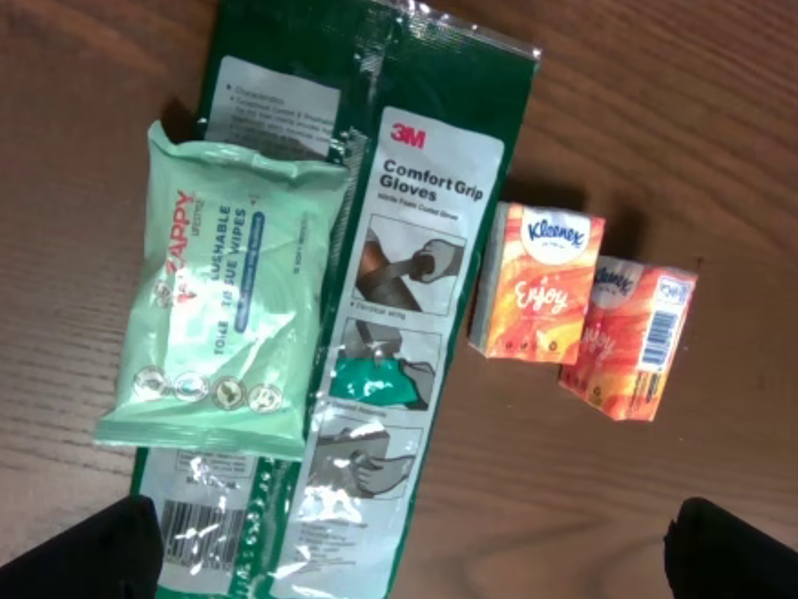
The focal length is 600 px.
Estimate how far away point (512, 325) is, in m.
0.277
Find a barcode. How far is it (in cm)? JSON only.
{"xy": [199, 528], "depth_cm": 27.2}
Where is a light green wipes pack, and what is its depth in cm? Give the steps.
Position in the image: (241, 209)
Endpoints: (199, 447), (250, 150)
Apparent span = sqrt((250 - 199)^2 + (447 - 150)^2) = 301 px
Physical span ≈ 12.4 cm
Depth = focal length * physical span / apparent span = 600 * 12.4 / 301 = 24.7 cm
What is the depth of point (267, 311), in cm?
23.9
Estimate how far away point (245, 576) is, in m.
0.282
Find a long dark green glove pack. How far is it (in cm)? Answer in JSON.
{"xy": [358, 83], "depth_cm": 25.0}
